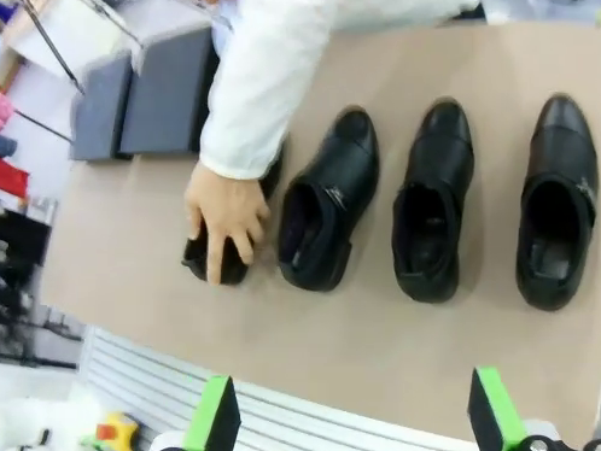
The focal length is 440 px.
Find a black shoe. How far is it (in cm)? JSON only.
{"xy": [441, 163], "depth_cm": 49.3}
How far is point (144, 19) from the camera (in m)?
2.933
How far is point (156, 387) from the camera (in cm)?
86.0
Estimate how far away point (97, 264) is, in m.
0.833
